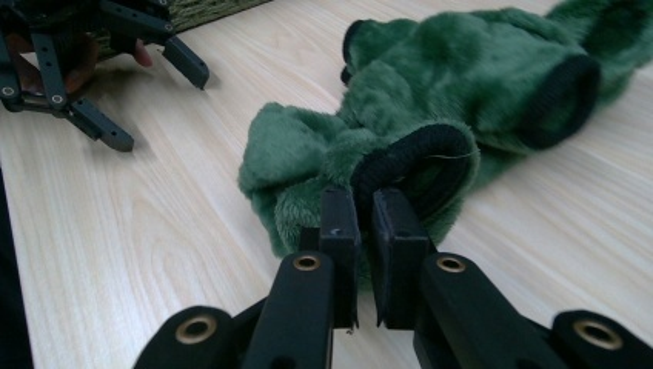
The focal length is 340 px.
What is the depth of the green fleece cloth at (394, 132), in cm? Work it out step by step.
True size ≈ 16.9 cm
Endpoints: (248, 147), (589, 113)
Apparent size = √((589 - 248)² + (147 - 113)²) = 343 px
Distance from the camera = focal length · true size / apparent size = 340 · 16.9 / 343 = 16.8 cm
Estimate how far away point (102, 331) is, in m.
0.166
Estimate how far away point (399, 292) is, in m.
0.078
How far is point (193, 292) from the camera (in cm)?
17.5
